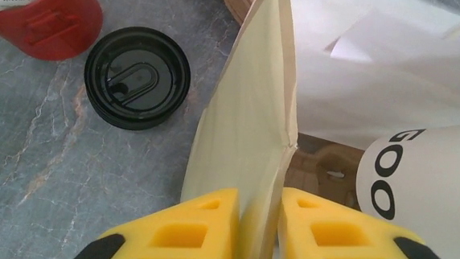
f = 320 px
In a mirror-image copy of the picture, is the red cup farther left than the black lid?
no

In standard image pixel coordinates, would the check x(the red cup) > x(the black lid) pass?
no

